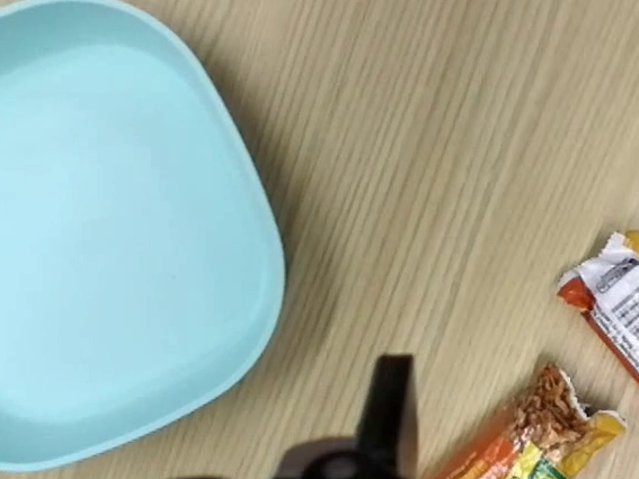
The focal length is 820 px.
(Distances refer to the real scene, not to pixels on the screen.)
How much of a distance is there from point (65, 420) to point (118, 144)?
0.129 meters

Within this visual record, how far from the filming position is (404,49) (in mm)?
375

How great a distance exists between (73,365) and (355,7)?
0.685 feet

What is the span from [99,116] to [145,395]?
0.128 meters

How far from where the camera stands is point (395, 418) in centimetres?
12.9

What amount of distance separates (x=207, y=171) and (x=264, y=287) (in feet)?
0.191

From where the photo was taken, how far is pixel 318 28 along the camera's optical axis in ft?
1.257

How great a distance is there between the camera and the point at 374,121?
378 mm

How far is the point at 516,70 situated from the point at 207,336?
0.185m

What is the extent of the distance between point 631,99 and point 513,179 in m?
0.064

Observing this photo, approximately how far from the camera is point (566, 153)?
14.19 inches

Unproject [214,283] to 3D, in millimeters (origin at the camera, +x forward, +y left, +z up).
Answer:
(392, 46, -20)

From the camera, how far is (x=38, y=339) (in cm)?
41.0

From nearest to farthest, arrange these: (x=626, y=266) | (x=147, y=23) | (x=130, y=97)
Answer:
1. (x=626, y=266)
2. (x=147, y=23)
3. (x=130, y=97)

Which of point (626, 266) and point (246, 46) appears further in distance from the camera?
point (246, 46)

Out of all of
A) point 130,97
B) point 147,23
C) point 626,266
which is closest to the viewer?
point 626,266

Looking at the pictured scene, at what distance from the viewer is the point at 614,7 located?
35.6 cm

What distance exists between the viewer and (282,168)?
38.7 centimetres

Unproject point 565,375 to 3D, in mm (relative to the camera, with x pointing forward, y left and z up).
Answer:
(343, -106, -59)

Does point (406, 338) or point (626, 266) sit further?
point (406, 338)

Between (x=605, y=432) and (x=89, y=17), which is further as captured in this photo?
(x=89, y=17)

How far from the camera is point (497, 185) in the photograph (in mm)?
367

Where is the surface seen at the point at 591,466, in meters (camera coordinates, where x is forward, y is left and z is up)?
(0.359, -0.124, -0.104)
